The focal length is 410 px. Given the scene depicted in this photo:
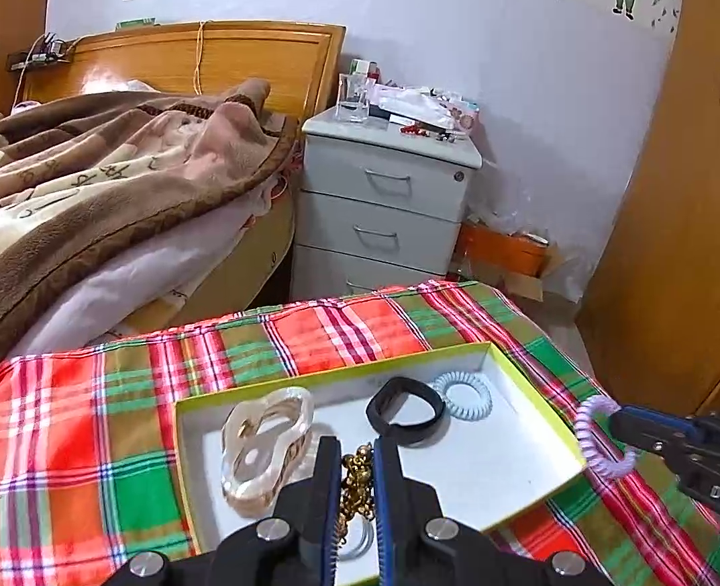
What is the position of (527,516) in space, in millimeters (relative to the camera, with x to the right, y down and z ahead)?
(125, 161, 254)

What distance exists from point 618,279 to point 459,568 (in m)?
1.405

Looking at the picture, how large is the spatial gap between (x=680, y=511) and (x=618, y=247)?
1.181 metres

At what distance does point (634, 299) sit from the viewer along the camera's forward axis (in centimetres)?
105.8

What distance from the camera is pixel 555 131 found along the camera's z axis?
47.18 inches

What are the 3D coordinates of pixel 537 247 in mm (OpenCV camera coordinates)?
(543, -149, 1186)

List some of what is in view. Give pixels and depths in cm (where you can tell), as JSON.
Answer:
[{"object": "yellow-rimmed white tray", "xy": [536, 410], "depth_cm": 31.9}, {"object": "gold chain", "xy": [358, 484]}, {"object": "purple coil hair tie", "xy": [596, 437]}, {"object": "pale blue coil tie", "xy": [466, 397]}, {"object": "grey nightstand", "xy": [382, 202], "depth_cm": 94.1}, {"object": "black band", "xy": [406, 410]}]

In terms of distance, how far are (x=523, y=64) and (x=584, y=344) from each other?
0.998 metres

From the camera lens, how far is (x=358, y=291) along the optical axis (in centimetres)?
106.5

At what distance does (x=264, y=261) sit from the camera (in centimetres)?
90.8

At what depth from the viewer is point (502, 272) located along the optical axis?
1215mm

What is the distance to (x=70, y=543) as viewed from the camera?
0.174 m

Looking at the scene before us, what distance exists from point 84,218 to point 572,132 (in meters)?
1.372

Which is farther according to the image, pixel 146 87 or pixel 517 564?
pixel 146 87

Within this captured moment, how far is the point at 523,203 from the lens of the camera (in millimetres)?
1166

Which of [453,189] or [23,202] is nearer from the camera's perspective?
[23,202]

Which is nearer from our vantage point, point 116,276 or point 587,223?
point 116,276

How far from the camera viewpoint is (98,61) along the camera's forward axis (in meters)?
1.203
